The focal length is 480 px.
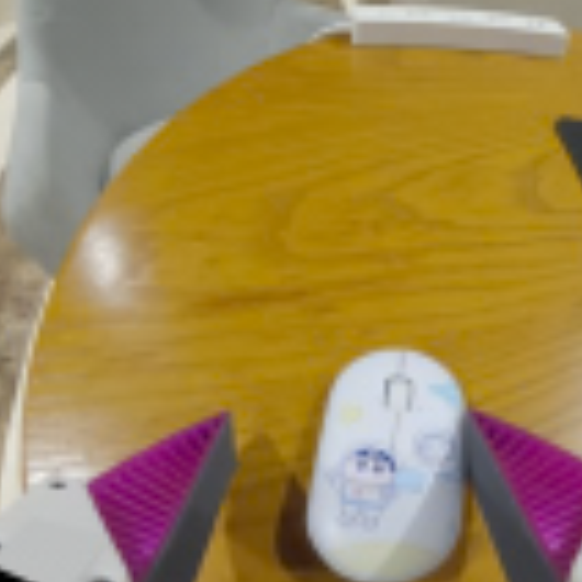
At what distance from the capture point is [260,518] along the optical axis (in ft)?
0.613

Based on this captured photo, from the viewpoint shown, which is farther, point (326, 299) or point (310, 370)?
point (326, 299)

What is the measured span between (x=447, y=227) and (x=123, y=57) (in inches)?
32.65

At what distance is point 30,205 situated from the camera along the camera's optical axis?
0.544 meters

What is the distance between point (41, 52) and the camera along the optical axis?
0.736m

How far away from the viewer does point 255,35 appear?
2.984ft

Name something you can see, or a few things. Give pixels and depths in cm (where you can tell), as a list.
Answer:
- white mouse (387,463)
- round wooden table (343,205): 29.4 cm

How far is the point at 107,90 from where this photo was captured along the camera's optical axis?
2.784 feet

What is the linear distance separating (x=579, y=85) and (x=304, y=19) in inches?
24.39

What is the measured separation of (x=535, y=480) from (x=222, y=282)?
19.4 centimetres

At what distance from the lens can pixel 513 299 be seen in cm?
24.0

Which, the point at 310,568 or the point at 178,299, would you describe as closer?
the point at 310,568

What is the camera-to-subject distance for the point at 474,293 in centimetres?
24.5

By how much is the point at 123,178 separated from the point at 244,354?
17.6cm

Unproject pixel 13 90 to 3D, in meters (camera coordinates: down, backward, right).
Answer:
(-1.038, -2.162, -1.583)

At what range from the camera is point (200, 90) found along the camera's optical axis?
3.119 feet

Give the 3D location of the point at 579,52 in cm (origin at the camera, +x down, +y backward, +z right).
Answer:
(-26.5, -42.0, 32.0)

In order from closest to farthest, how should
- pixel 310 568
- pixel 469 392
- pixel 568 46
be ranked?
pixel 310 568, pixel 469 392, pixel 568 46
